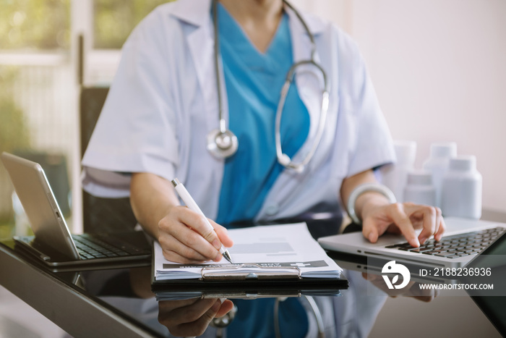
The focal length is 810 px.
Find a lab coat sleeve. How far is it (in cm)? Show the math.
Location: (134, 118)
Opposite edges: (115, 196), (158, 14)
Size in the image = √((158 − 115)² + (196 − 14)²) = 187 px
True size ≈ 30.6 cm
Distance = focal length × true size / size in the image = 810 × 30.6 / 187 = 132.5 cm
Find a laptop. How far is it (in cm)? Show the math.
Location: (428, 253)
Opposite edges: (324, 247), (504, 230)
Size in the image = √((504 − 324)² + (247 − 230)²) = 181 px
True size ≈ 24.3 cm
Distance = focal length × true size / size in the image = 810 × 24.3 / 181 = 108.7 cm
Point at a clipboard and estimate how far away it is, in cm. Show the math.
Location: (256, 261)
Opposite edges: (152, 268), (333, 260)
Size in the image = √((333 − 152)² + (268 − 260)²) = 181 px
True size ≈ 21.3 cm
Distance = focal length × true size / size in the image = 810 × 21.3 / 181 = 95.3 cm
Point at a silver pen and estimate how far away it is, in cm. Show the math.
Location: (196, 210)
Opposite edges: (173, 179), (231, 262)
Size in the image = √((231 − 173)² + (262 − 179)²) = 101 px
True size ≈ 12.7 cm
Distance = focal length × true size / size in the image = 810 × 12.7 / 101 = 101.9 cm
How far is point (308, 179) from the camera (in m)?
1.458
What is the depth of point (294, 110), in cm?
142.9
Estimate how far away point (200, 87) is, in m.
1.391
